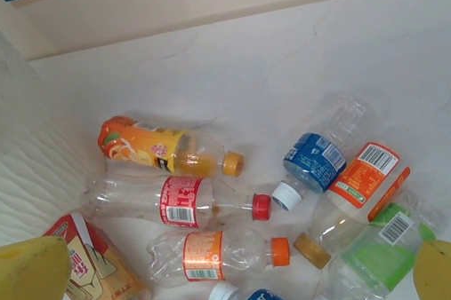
> When pixel columns are numbered from the right, which object has the smaller column index, the orange-juice bottle @ column 183, row 153 or the orange cap @ column 280, row 246?
The orange cap
> A curtain drawn across the picture starting from the right side would cover which first, the orange cap @ column 280, row 246 or the orange-juice bottle @ column 183, row 153?
The orange cap
